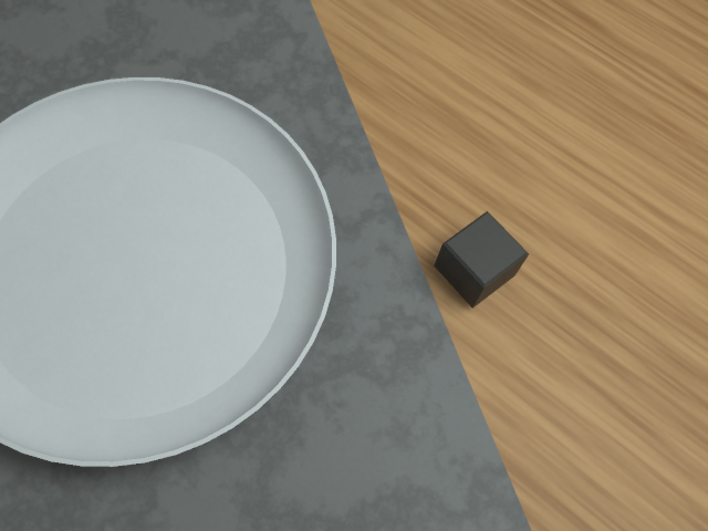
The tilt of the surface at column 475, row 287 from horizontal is 89 degrees.
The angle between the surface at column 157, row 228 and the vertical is 90 degrees.
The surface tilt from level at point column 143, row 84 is 69 degrees.
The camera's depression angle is 66 degrees.
